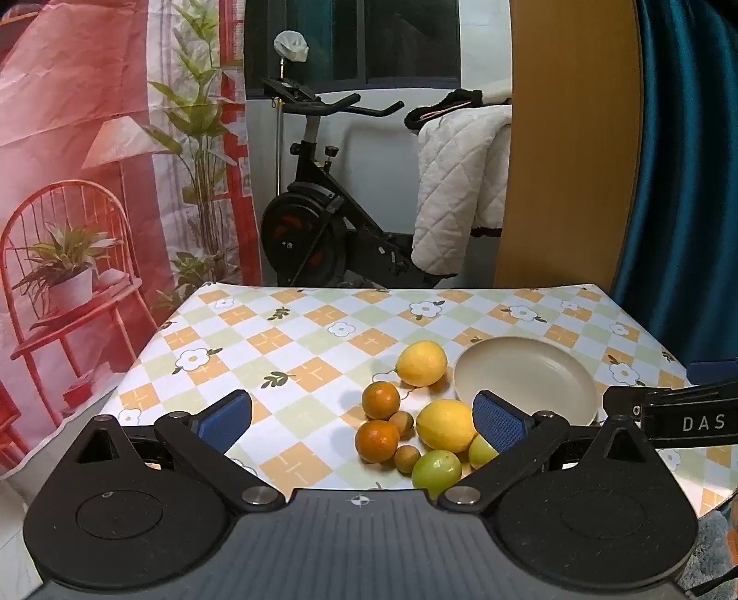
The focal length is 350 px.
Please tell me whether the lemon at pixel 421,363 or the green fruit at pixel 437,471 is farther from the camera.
lemon
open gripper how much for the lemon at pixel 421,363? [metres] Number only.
0.062
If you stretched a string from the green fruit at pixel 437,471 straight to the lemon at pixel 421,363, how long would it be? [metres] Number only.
0.153
